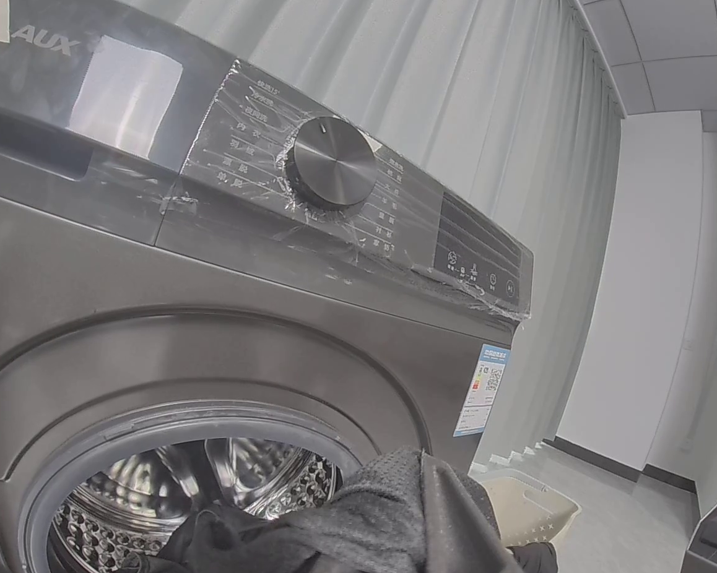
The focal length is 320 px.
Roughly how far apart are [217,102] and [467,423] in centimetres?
37.6

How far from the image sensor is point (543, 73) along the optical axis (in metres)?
1.248

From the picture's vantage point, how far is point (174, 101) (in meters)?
0.150

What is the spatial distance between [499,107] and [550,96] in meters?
0.534

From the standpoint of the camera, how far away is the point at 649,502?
1167 millimetres

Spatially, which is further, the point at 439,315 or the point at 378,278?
the point at 439,315

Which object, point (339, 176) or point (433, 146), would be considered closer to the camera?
point (339, 176)

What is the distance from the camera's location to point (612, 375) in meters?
1.804

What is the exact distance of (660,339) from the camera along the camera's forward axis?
159.5cm

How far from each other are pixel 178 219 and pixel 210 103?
6.8 centimetres

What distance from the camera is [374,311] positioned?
24.1 cm

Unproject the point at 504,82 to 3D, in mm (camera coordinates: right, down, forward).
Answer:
(571, -844, 1086)

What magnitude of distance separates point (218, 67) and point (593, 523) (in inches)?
73.50

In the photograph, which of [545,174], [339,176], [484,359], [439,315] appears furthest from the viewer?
[545,174]

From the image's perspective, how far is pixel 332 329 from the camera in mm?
227

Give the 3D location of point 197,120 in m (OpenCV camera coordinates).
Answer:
(-0.090, -0.089, 0.157)

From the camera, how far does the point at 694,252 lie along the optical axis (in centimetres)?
150.7
